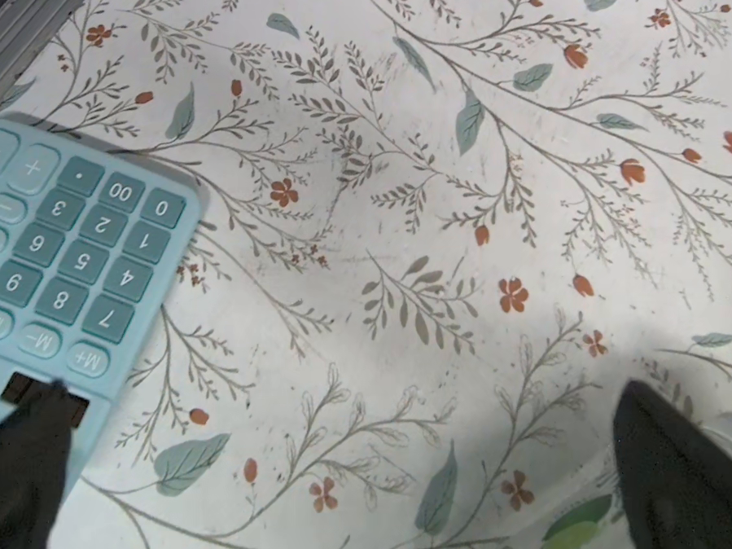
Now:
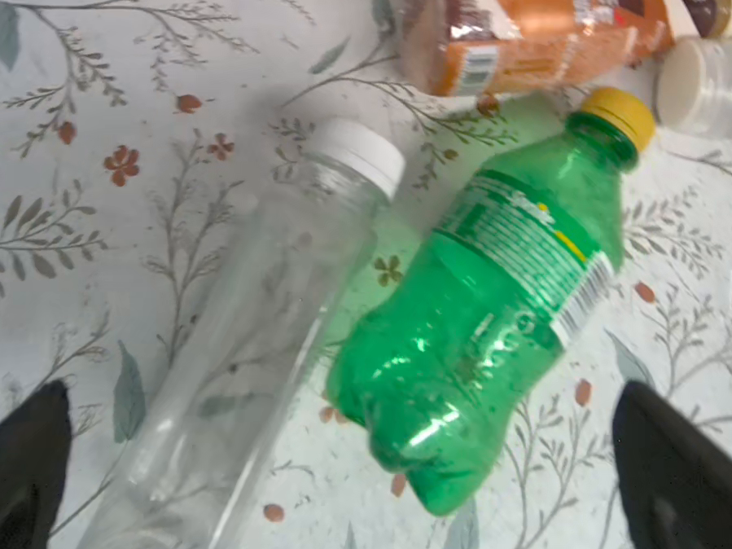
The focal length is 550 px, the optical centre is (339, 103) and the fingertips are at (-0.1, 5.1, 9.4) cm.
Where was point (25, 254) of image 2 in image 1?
[413, 307]
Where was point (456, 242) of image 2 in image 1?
out of view
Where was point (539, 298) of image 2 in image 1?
out of view
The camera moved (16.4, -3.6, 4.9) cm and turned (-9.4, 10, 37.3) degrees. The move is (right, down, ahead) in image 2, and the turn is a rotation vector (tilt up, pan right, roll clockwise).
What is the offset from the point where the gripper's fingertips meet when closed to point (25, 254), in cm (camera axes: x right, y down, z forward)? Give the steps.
Same point in image 1: (413, 307)
Lens distortion: small
Without the rotation = (413, 307) rotated by (9.4, -10, -37.3) degrees = (396, 161)
Parallax in x = 396 − 25 = 371 px
Pixels from centre = 396 − 339 = 57 px
Depth = (focal length × move right − pixels from centre × move ahead) ÷ parallax = (550 × 16.4 − 57 × 4.9) ÷ 371 = (9020 − 279.3) ÷ 371 = 8740.7 ÷ 371 = 23.6 cm
Right of the camera ≈ -13.5 cm
Down from the camera ≈ 6.1 cm
From the fingertips = (right, down, depth) − fingertips = (-13.5, 6.1, 23.6) − (-0.1, 5.1, 9.4) = (-13.4, 1.0, 14.2) cm
Between the fingers? no
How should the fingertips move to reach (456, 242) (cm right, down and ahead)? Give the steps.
Same point in image 1: out of view, so can't triangulate
Depth ≈ 19.3 cm
Right of the camera ≈ 4.1 cm
Down from the camera ≈ 4.6 cm
From the fingertips = (right, down, depth) − fingertips = (4.1, 4.6, 19.3) − (-0.1, 5.1, 9.4) = (4.2, -0.5, 9.9) cm
Between the fingers? no
